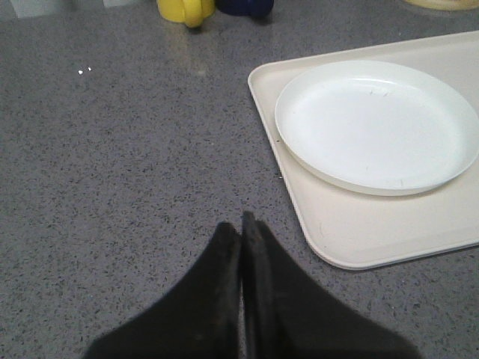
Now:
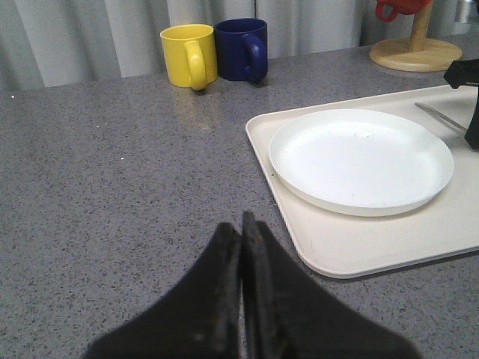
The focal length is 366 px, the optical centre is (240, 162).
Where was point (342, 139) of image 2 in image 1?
[356, 97]
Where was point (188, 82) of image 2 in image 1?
[181, 17]
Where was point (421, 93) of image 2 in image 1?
[447, 40]
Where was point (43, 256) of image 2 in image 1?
[28, 233]
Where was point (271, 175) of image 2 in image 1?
[276, 141]
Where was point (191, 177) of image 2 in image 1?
[187, 141]
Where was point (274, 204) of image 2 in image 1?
[279, 177]
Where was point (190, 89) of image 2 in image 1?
[183, 25]
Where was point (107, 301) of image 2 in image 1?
[99, 288]
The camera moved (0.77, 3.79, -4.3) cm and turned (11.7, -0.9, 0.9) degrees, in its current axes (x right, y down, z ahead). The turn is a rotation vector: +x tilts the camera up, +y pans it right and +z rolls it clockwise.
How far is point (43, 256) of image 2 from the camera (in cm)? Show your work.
Same point in image 1: (28, 233)
Lens distortion: small
With the camera's turn undone = (28, 233) rotated by (-11.7, 0.9, -0.9) degrees = (24, 317)
Parallax in y = 317 - 256 = 61 px
Pixels from centre = 317 - 162 = 155 px
Depth = (focal length * move down - pixels from centre * move ahead) / parallax = (366 * 3.79 - 155 * (-4.3)) / 61 = (1387.14 - (-666.5)) / 61 = 2053.64 / 61 = 33.7 cm
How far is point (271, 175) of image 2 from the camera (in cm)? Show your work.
Same point in image 1: (276, 141)
Lens distortion: small
With the camera's turn undone = (276, 141) rotated by (-11.7, 0.9, -0.9) degrees = (282, 216)
Parallax in y = 216 - 175 = 41 px
Pixels from centre = 216 - 162 = 54 px
Depth = (focal length * move down - pixels from centre * move ahead) / parallax = (366 * 3.79 - 54 * (-4.3)) / 41 = (1387.14 - (-232.2)) / 41 = 1619.34 / 41 = 39.5 cm
